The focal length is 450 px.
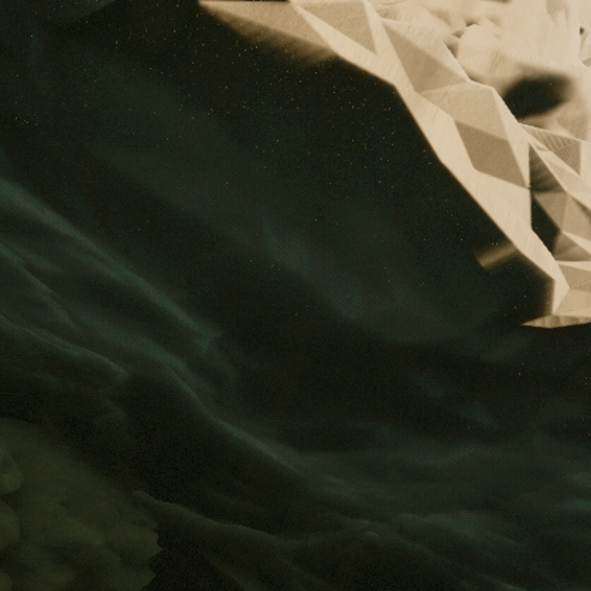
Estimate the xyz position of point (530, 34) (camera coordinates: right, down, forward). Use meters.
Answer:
(3.69, -4.15, 7.11)

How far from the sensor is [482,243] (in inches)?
172

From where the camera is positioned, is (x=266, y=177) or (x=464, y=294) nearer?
(x=266, y=177)

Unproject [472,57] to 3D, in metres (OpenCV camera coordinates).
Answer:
(2.17, -2.96, 5.51)

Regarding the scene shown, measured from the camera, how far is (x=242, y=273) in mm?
4975

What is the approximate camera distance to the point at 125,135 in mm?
3313

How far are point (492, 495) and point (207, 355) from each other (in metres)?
4.58

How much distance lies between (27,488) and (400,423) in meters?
6.17

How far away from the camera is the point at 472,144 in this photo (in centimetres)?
420

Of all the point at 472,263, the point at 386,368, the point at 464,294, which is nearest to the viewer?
the point at 472,263

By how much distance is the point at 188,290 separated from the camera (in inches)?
204

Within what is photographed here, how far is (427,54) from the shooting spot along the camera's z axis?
353cm

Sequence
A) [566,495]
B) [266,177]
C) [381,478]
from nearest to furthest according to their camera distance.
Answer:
[266,177]
[566,495]
[381,478]

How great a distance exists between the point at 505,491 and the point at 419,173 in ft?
17.2

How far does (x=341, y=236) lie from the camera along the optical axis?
4.31 meters

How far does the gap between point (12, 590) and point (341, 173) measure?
246 inches

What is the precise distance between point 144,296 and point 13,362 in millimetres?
6137

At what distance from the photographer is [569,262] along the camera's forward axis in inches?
217

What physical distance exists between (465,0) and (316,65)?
478 cm

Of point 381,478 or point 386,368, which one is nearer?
point 386,368

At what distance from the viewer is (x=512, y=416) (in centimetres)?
558

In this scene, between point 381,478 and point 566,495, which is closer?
point 566,495

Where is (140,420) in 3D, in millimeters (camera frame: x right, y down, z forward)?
(-3070, 2407, 8933)
